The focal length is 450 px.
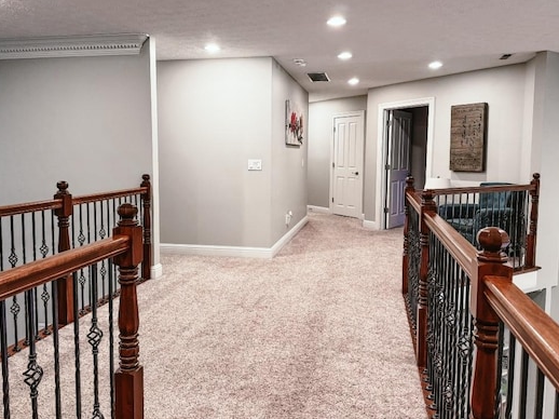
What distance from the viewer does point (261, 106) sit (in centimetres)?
524

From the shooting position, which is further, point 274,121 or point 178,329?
point 274,121

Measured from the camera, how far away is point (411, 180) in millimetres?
3822

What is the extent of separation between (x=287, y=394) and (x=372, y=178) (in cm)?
587

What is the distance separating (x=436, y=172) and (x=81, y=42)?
16.6ft

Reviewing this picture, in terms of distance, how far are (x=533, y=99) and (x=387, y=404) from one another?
449cm

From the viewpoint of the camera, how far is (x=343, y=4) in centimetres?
338

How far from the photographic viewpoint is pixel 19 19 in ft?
12.2

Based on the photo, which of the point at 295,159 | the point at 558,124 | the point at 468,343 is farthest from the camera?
the point at 295,159

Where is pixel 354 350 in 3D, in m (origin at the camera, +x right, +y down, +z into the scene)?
(0.47, 0.88, 2.88)

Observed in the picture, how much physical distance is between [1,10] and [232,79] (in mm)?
2446

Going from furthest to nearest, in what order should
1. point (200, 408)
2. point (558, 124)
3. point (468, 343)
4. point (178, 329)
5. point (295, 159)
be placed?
point (295, 159)
point (558, 124)
point (178, 329)
point (200, 408)
point (468, 343)

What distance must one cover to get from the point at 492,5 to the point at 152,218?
11.3ft

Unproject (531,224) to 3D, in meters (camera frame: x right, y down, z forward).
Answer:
(2.68, 0.15, 4.92)

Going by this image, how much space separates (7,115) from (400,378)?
15.1ft

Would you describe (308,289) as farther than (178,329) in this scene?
Yes

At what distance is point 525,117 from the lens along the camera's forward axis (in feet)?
18.4

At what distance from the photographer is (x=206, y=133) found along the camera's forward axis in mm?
5365

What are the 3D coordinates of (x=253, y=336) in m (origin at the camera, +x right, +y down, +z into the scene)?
(-0.18, 0.85, 3.08)

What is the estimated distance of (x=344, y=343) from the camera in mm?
2977

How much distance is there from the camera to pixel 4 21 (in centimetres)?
375

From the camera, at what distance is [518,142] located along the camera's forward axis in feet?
18.9

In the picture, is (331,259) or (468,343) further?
(331,259)
